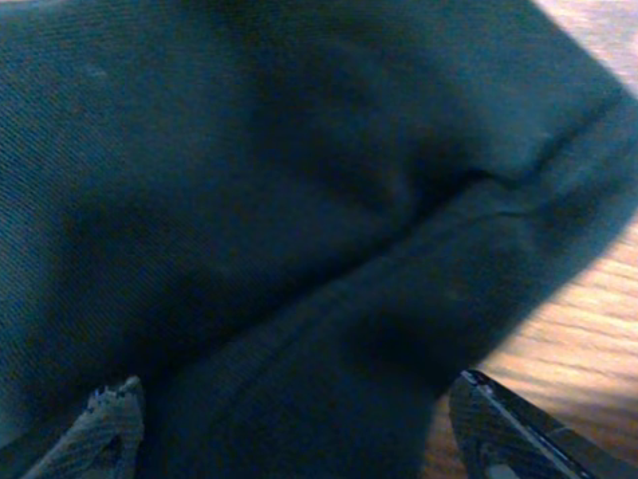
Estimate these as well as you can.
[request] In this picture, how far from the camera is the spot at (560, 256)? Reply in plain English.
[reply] That's 5.1 inches.
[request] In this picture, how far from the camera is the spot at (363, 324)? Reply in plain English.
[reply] That's 4.5 inches.
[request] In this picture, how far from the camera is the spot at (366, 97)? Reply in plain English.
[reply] That's 4.9 inches.
